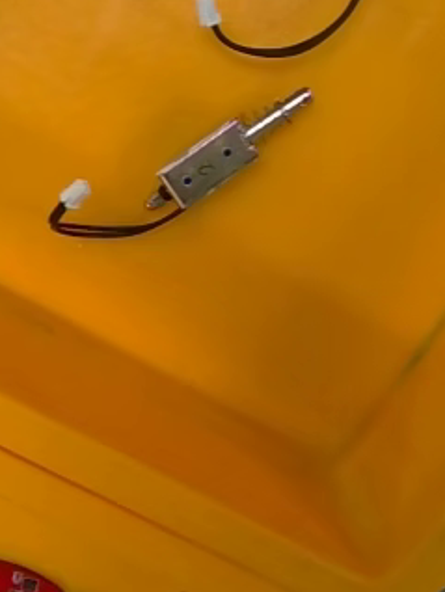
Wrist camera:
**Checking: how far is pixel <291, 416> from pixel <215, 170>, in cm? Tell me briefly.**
Straight-line distance, pixel <291, 416> to pixel <215, 170>: 9.9 cm.

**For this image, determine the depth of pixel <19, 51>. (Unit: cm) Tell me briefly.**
The estimated depth of pixel <19, 51> from the camera is 23.4 cm.

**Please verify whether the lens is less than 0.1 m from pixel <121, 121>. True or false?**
false

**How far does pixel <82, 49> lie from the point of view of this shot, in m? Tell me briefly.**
The distance from the camera to pixel <82, 49> is 0.236 m.

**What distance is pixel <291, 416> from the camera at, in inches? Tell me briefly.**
Pixel <291, 416> sits 11.0 in from the camera.

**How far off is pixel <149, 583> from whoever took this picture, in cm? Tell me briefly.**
Pixel <149, 583> has a depth from the camera of 29.6 cm.

